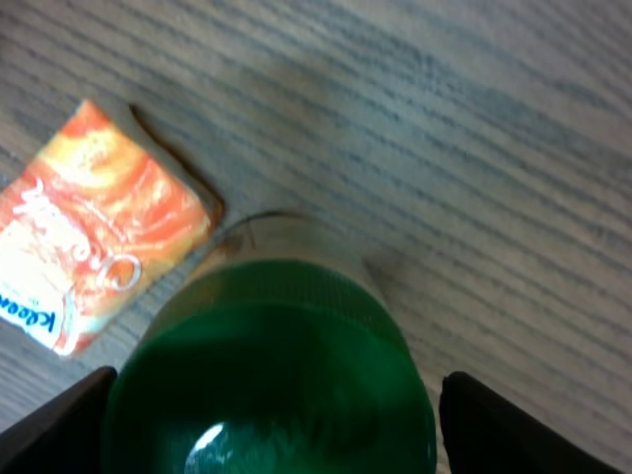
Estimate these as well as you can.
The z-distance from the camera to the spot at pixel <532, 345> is 17 cm.
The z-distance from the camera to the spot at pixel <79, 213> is 12 cm.
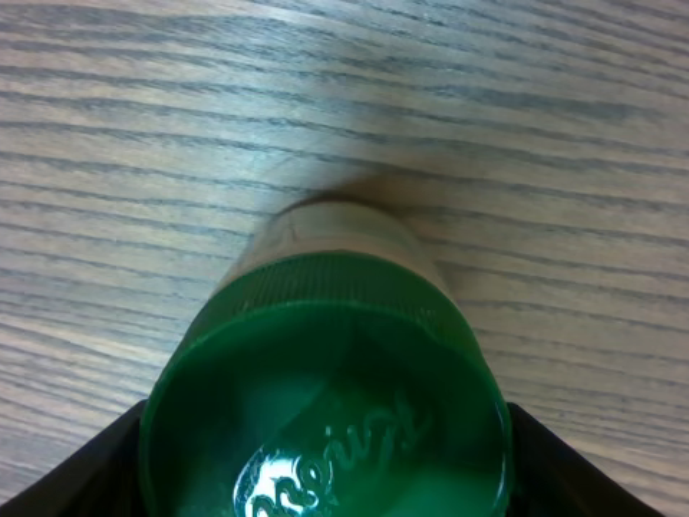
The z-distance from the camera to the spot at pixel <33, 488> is 6 cm.
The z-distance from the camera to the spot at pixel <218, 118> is 14 cm.
